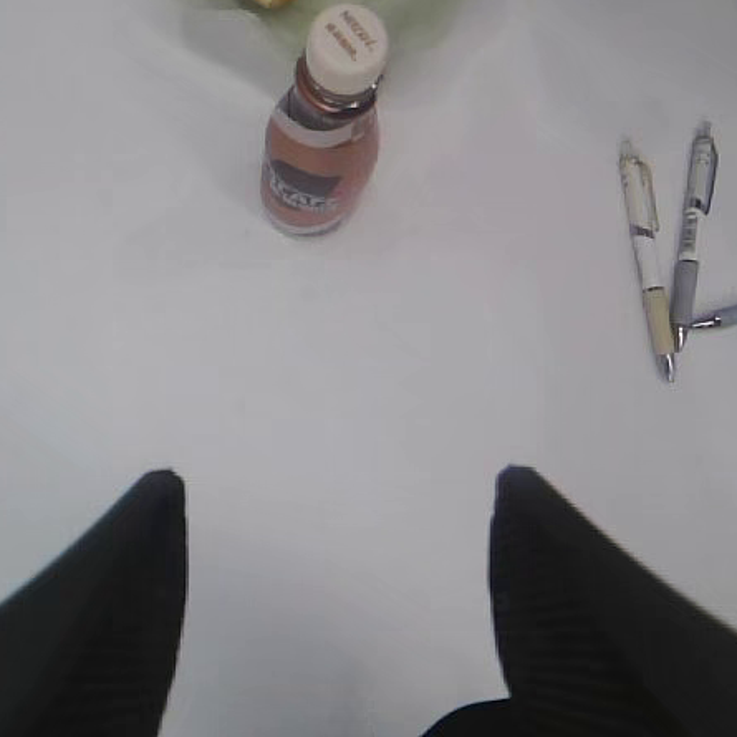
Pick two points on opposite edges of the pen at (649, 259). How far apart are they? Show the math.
Actual size: about 15.0 cm
Endpoints: (630, 142), (670, 380)
Apparent size = sqrt((670 - 630)^2 + (380 - 142)^2) = 241 px
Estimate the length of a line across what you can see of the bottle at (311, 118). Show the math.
Actual size: about 4.9 cm
Endpoints: (273, 114), (377, 125)
Apparent size = sqrt((377 - 273)^2 + (125 - 114)^2) = 105 px
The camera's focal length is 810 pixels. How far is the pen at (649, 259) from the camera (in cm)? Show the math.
Distance from the camera = focal length * actual size / apparent size = 810 * 15.0 / 241 = 50.4 cm
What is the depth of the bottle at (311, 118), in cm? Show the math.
Distance from the camera = focal length * actual size / apparent size = 810 * 4.9 / 105 = 37.8 cm
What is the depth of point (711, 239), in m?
0.501
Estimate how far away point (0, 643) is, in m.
0.075
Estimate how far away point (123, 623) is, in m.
0.088
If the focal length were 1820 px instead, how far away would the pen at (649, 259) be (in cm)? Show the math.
Distance from the camera = focal length * actual size / apparent size = 1820 * 15.0 / 241 = 113.3 cm
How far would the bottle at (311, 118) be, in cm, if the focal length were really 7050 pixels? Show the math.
Distance from the camera = focal length * actual size / apparent size = 7050 * 4.9 / 105 = 329.0 cm
